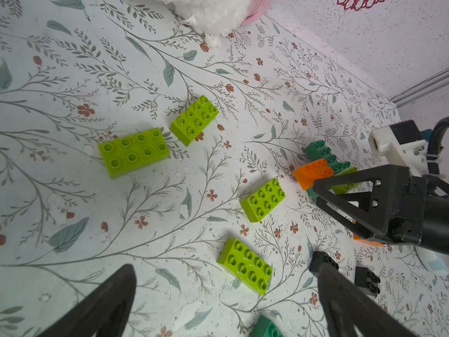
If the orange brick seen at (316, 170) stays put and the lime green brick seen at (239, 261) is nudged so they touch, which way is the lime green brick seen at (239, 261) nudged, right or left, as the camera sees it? Right
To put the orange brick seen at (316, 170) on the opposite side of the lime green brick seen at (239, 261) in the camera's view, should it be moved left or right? Left
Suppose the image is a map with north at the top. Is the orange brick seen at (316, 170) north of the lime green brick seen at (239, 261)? Yes
